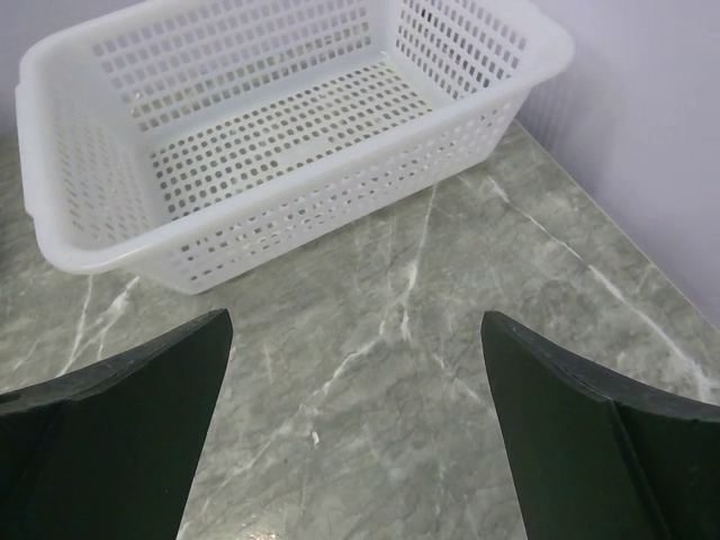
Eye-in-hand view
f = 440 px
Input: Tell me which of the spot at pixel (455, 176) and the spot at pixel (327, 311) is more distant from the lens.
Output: The farther one is the spot at pixel (455, 176).
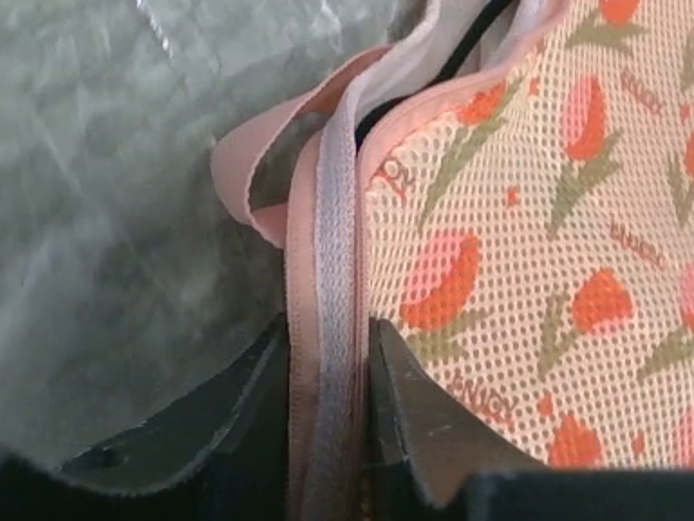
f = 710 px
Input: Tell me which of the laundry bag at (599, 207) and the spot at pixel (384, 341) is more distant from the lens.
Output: The farther one is the laundry bag at (599, 207).
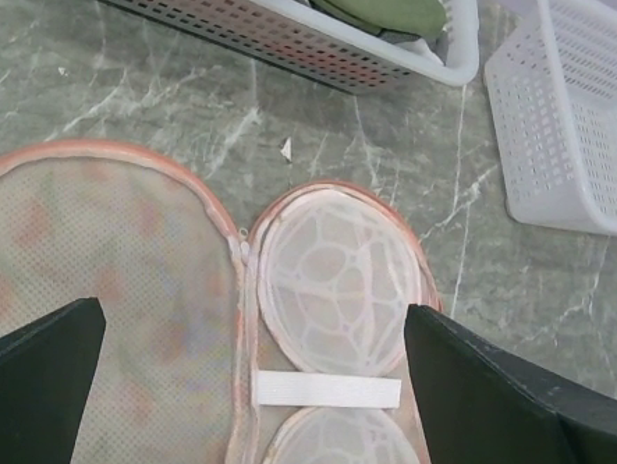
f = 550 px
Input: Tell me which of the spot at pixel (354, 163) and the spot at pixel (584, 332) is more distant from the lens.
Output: The farther one is the spot at pixel (584, 332).
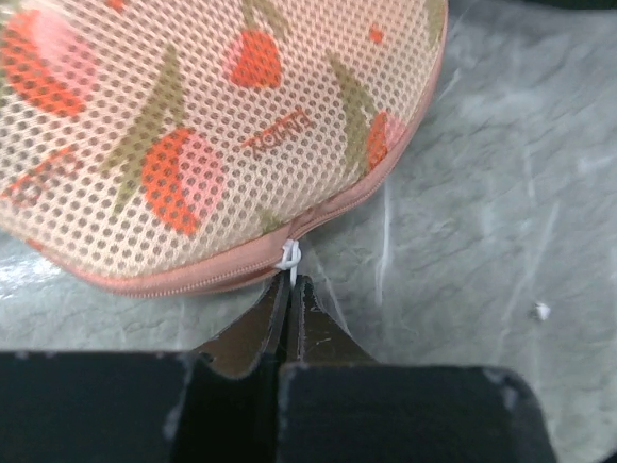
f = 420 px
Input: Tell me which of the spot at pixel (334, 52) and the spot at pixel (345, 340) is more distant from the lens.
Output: The farther one is the spot at pixel (334, 52).
